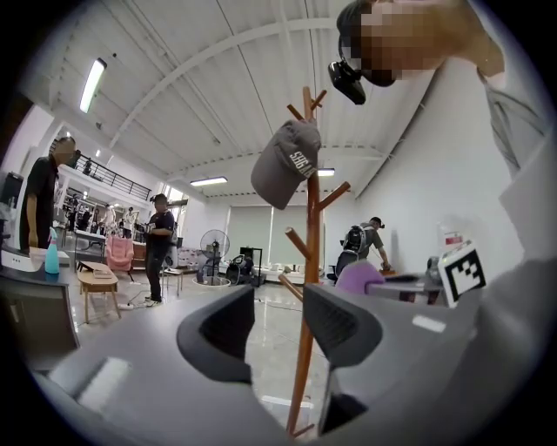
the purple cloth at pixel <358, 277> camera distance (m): 0.2
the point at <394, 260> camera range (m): 1.8
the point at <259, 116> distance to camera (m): 1.6
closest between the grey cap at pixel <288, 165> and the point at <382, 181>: grey cap at pixel <288, 165>
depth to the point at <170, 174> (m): 3.1
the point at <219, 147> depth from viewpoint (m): 2.2
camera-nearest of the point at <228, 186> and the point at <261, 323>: point at <261, 323>
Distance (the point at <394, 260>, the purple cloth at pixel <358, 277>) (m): 2.5
